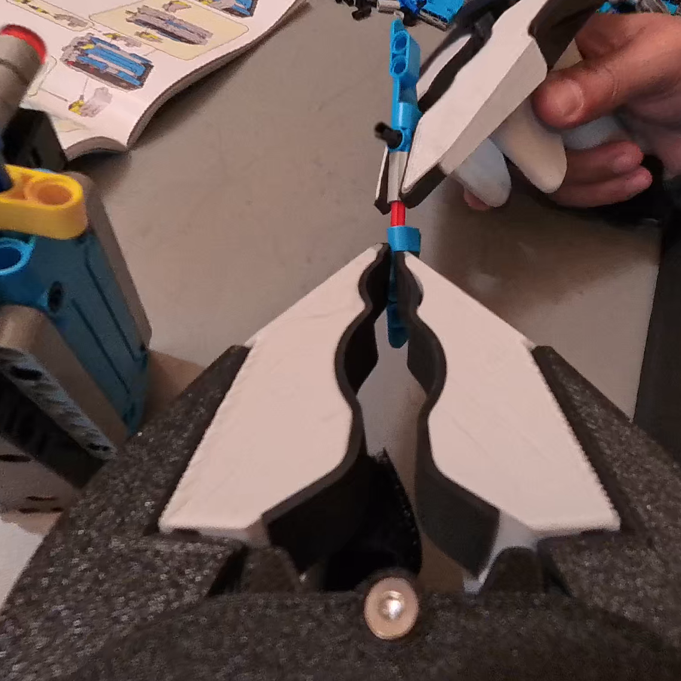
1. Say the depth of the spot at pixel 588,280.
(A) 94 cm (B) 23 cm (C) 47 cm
(B)
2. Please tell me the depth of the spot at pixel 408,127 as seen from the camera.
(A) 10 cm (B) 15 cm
(B)
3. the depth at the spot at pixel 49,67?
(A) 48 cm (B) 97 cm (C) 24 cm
(C)
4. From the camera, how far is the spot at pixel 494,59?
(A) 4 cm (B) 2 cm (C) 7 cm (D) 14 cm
(D)
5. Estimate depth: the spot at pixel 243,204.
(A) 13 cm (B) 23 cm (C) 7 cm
(B)
